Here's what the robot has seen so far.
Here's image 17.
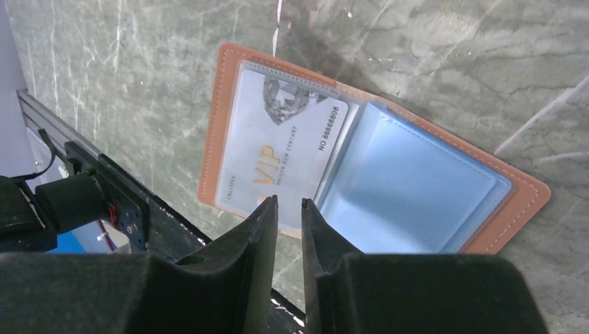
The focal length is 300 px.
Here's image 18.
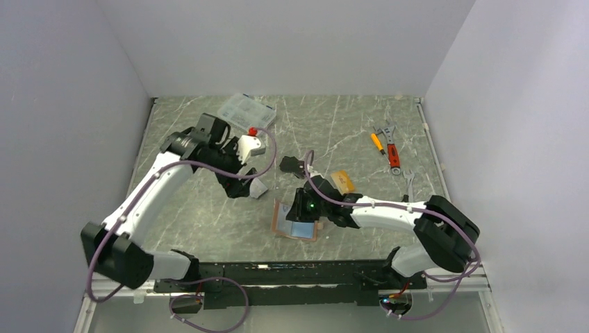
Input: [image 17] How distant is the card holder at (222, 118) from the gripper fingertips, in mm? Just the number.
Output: 59
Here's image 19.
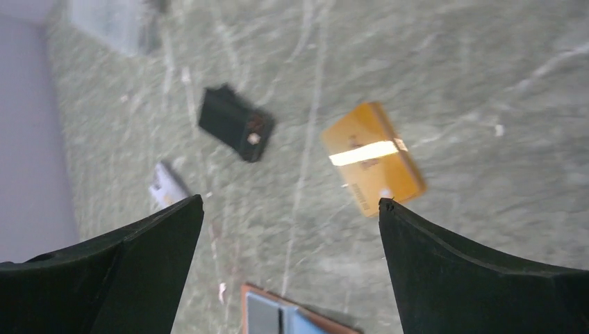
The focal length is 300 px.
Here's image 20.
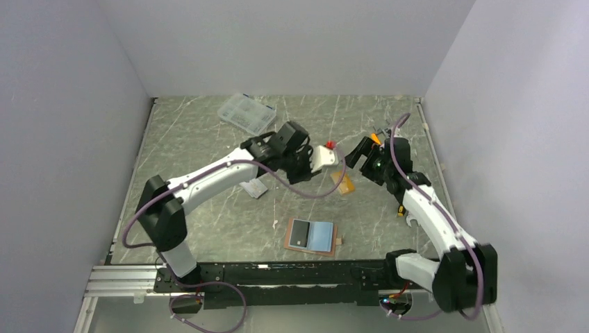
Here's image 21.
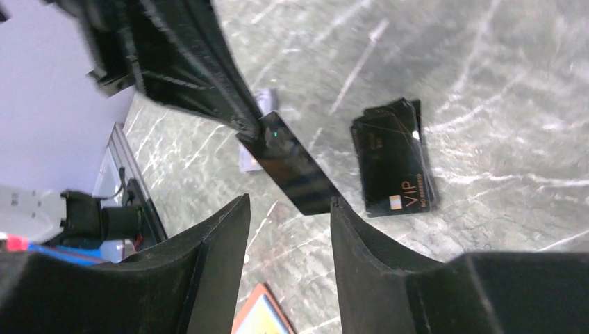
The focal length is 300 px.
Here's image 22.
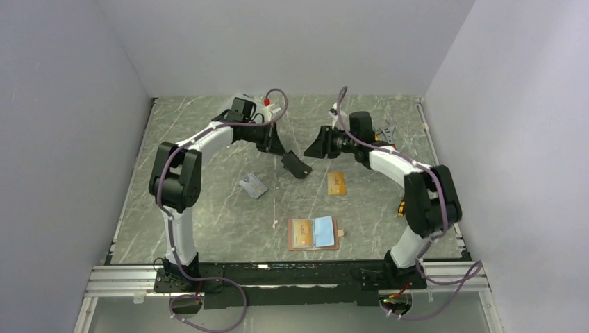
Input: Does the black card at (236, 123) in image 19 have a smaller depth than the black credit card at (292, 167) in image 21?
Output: nope
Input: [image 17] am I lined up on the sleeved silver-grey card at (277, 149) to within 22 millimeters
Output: yep
